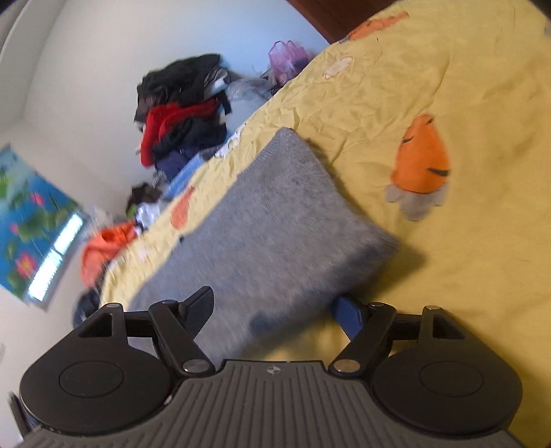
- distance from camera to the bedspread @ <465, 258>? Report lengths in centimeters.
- ~9.8 centimeters.
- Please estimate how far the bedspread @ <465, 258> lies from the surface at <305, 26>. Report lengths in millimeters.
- ~2265 millimeters.
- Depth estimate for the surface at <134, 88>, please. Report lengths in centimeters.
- ~187.7 centimeters.
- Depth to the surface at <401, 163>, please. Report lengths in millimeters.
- ~159 millimeters.
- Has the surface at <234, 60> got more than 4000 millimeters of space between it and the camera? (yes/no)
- No.
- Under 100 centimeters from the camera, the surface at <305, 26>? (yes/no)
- No.
